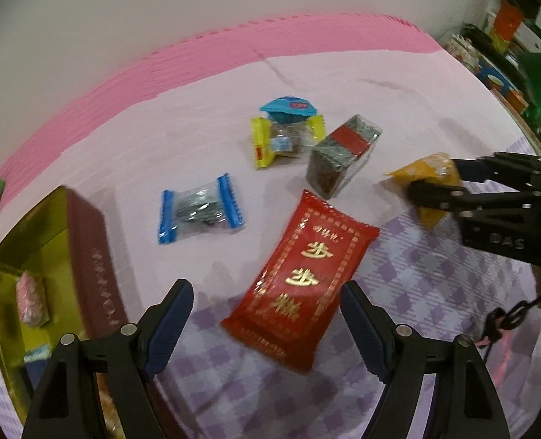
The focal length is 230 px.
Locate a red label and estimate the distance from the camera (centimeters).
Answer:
(351, 140), 14.9 centimeters

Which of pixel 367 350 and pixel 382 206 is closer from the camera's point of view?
pixel 367 350

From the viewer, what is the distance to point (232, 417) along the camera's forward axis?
0.353 ft

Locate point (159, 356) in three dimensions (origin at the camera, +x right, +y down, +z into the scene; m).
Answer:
(-0.040, 0.050, 0.066)

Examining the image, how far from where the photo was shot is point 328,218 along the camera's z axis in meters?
0.149

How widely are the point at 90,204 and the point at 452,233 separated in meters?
0.308

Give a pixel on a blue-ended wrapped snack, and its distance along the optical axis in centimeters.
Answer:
[200,210], 15.0 centimeters

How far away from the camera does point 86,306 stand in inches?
3.81

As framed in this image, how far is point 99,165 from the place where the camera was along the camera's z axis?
0.191 meters

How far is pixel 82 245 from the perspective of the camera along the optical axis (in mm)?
119

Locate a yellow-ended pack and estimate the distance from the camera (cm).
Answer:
(283, 138), 16.6 cm

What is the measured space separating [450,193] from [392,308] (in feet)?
0.286

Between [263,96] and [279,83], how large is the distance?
3.1cm

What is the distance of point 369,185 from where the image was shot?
173 millimetres

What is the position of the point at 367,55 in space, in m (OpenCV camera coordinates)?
(0.149, -0.249, 0.266)

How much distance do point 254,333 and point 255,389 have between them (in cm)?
4.0

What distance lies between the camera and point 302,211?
0.503ft

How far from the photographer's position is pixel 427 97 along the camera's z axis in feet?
0.749

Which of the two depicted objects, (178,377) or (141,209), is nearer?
(178,377)

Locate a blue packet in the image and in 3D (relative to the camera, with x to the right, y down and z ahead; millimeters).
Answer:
[286,106], at (13, -89, 168)

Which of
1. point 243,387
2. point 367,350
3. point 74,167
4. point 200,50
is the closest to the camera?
point 367,350

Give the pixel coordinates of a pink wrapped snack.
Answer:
[32,300]

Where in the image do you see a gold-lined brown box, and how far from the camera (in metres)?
[87,248], 0.125 metres
